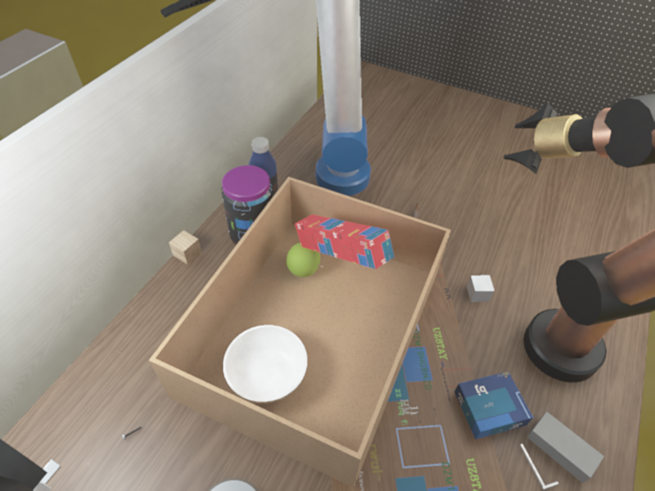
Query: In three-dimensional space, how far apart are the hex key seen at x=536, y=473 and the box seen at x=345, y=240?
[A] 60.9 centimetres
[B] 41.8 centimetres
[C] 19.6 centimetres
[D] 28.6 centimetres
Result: [B]
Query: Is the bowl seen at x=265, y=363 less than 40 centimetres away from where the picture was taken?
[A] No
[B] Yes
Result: [A]
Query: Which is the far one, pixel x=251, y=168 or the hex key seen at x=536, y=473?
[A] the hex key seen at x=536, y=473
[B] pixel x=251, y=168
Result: [B]
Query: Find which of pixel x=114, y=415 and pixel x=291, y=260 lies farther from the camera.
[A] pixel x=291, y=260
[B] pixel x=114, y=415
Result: [A]
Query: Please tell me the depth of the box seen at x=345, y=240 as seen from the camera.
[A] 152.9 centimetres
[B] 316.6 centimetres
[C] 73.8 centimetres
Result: [C]
